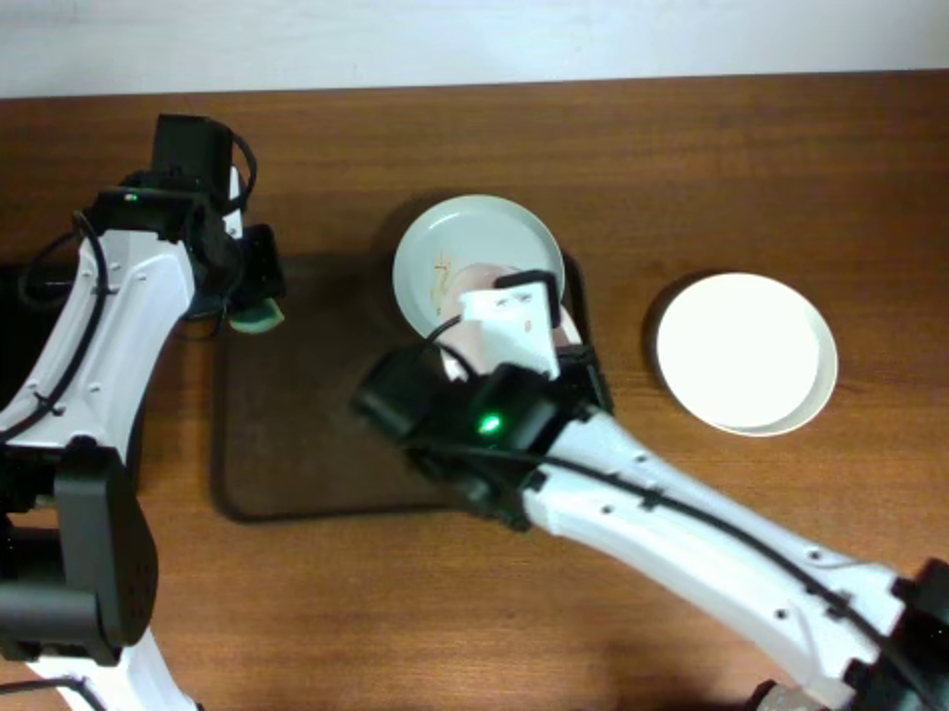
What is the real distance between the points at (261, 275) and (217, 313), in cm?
5.3
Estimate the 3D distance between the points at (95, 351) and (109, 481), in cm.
9.4
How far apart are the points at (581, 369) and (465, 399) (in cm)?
10.4
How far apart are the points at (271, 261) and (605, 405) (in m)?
0.33
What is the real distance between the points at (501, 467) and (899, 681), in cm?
22.5
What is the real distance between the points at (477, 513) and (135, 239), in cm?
28.1
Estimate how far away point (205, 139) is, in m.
0.69
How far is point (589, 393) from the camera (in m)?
0.64
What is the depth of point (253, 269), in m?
0.79
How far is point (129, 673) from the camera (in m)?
0.56
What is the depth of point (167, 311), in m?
0.59
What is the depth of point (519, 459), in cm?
49.3
